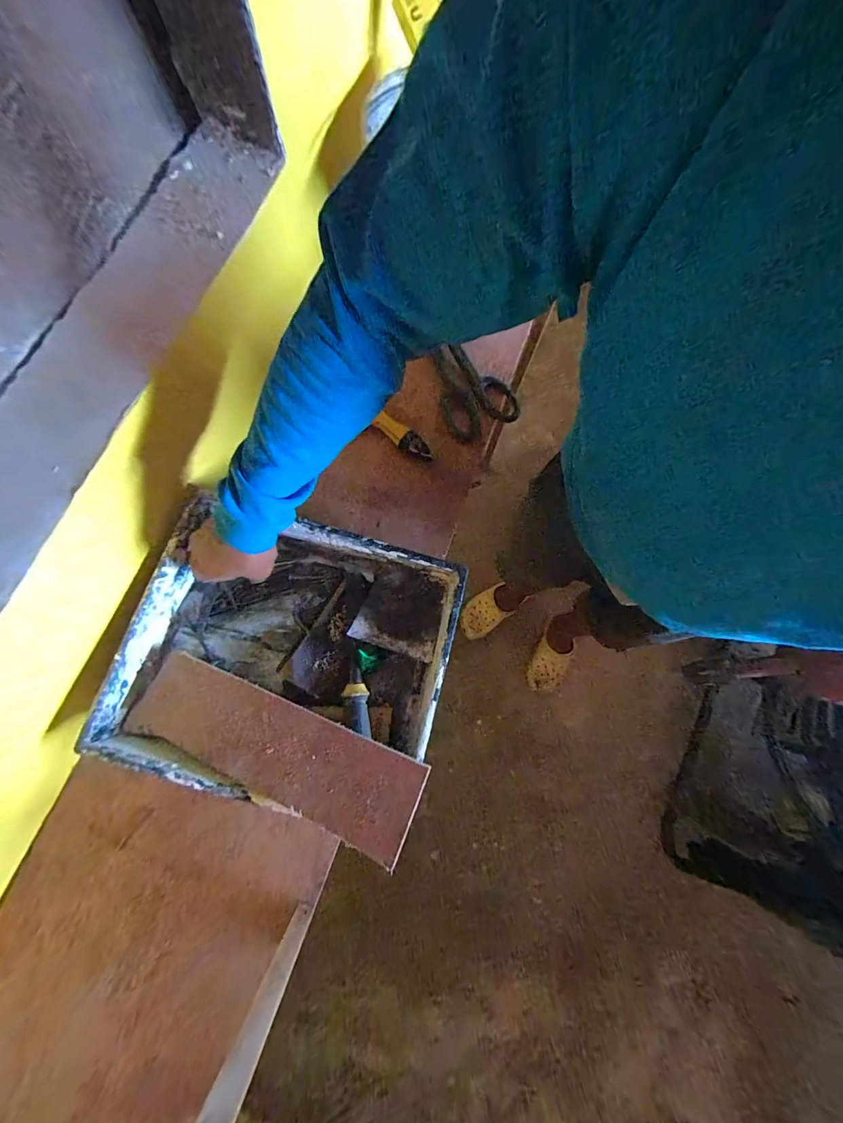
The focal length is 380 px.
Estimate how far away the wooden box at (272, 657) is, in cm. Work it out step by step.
Edge pixels: (134, 609), (434, 726)
Actual span ≈ 35.4 cm
Apparent span = √((434 − 134)² + (726 − 609)²) = 322 px
Distance = focal length × actual span ÷ apparent span = 380 × 35.4 ÷ 322 = 41.8 cm
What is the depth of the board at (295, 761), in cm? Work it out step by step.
Edge pixels: (150, 684), (411, 825)
Actual span ≈ 29.4 cm
Apparent span = √((411 − 150)² + (825 − 684)²) = 297 px
Distance = focal length × actual span ÷ apparent span = 380 × 29.4 ÷ 297 = 37.6 cm
